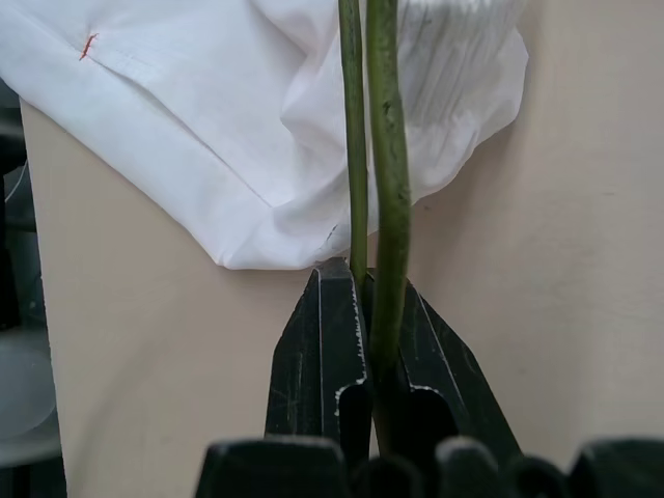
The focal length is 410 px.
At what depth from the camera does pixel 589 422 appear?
13.4 cm

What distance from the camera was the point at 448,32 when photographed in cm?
8.5

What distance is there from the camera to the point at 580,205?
14.8cm

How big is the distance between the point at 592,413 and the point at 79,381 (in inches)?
7.13

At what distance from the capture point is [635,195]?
147 millimetres

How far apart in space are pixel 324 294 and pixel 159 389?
0.108 m

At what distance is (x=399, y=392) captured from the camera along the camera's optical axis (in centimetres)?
6.1

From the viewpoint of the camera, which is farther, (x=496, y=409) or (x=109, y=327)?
(x=109, y=327)

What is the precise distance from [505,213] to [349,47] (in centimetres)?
10.0

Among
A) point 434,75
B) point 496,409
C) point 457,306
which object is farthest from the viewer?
point 457,306

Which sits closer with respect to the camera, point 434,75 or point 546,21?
point 434,75

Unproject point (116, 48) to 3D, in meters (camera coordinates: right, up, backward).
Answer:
(-0.090, 0.085, -0.175)

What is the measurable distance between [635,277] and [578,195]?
34 mm

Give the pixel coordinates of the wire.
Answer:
[383, 156]

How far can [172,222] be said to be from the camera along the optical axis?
159 millimetres

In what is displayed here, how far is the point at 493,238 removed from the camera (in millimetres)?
148

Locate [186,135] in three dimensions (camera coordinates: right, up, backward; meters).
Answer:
(-0.056, 0.044, -0.164)

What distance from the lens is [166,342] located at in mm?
151
